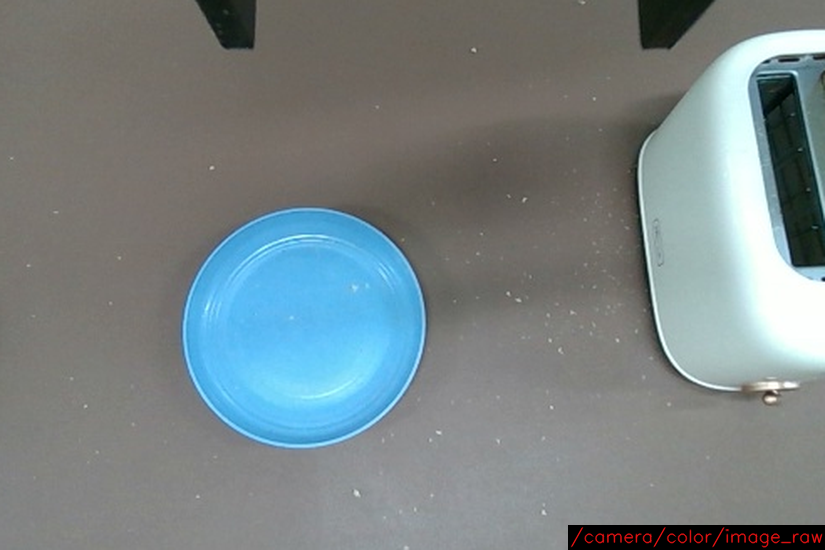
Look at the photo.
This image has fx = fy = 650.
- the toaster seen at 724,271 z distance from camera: 16.0 inches
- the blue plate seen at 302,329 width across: 7.9 inches
